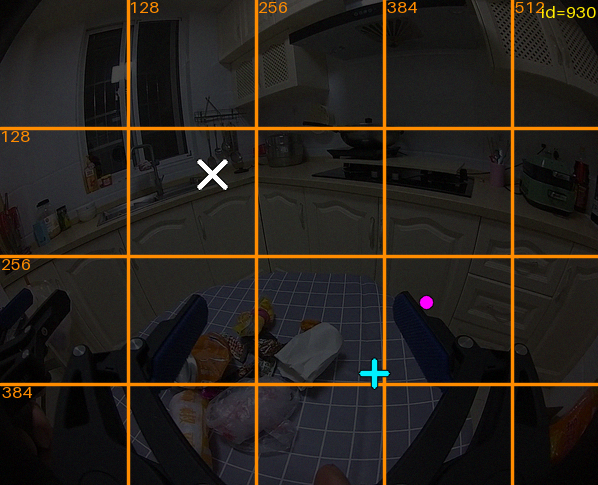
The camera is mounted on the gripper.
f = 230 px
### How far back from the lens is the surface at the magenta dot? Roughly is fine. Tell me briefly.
About 33 in.

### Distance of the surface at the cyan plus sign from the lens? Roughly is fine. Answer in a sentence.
It's roughly 10 in from the lens.

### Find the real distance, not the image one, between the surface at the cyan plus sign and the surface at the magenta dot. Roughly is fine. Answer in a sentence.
I'd say 29 in.

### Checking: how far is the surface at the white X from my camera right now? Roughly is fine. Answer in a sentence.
The camera is 68 in from the surface at the white X.

